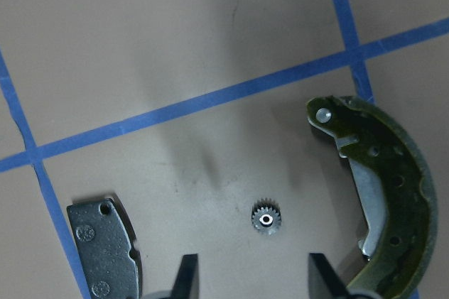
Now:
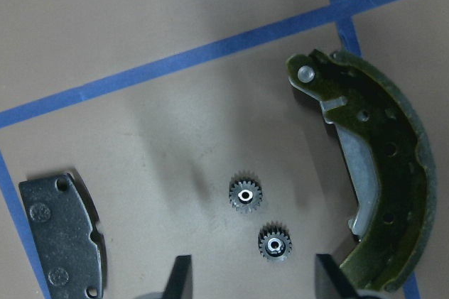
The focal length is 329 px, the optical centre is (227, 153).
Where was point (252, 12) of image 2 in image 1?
[275, 57]
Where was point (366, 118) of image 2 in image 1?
[377, 153]
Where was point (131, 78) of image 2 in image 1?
[165, 114]
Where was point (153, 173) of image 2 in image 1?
[184, 198]
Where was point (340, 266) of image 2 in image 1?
[350, 282]
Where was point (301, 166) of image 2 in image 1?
[317, 193]
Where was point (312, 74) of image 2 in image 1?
[329, 115]
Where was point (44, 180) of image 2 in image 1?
[89, 204]
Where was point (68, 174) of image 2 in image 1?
[110, 199]
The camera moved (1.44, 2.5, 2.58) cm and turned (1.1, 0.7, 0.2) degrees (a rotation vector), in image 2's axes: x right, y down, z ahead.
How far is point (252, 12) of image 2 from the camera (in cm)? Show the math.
Match in image 1: (275, 57)
Lens distortion: small
With the camera's turn undone = (275, 57) rotated by (-1.1, -0.7, -0.2) degrees = (270, 64)
Shift in y = 64 - 12 = 52 px
Pixels from centre = 64 - 153 = -89 px
Depth = (focal length * move down - pixels from centre * move ahead) / shift = (329 * 2.5 - (-89) * 2.58) / 52 = (822.5 - (-229.62)) / 52 = 1052.12 / 52 = 20.2 cm
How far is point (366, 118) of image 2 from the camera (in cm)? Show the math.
Match in image 1: (377, 153)
Lens distortion: small
With the camera's turn undone = (377, 153) rotated by (-1.1, -0.7, -0.2) degrees = (372, 159)
Shift in y = 159 - 118 = 41 px
Pixels from centre = 159 - 153 = 6 px
Depth = (focal length * move down - pixels from centre * move ahead) / shift = (329 * 2.5 - 6 * 2.58) / 41 = (822.5 - 15.48) / 41 = 807.02 / 41 = 19.7 cm
